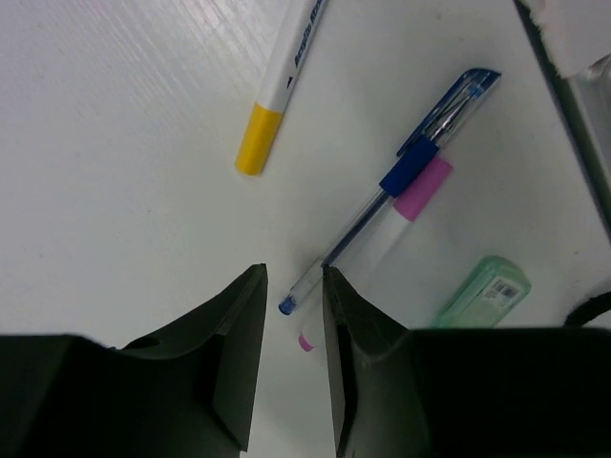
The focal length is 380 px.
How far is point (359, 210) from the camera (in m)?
0.183
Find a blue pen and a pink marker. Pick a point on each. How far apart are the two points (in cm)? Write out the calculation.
Blue pen: pixel (463, 97), depth ≈ 15.8 cm
Pink marker: pixel (410, 204), depth ≈ 17.5 cm
Gap in the image plane ≈ 4.8 cm
Depth gap = 17.5 - 15.8 = 1.7 cm
Total distance = sqrt(gap in the image plane^2 + depth gap^2) = sqrt(4.8^2 + 1.7^2) = 5.1 cm
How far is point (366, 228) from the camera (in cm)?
18.6
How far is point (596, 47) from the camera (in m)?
0.148
